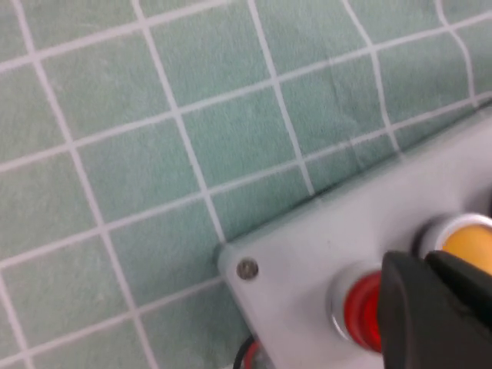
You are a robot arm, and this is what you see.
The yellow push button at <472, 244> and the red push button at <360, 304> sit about 41 mm from each other.
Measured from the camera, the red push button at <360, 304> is 134 mm away.
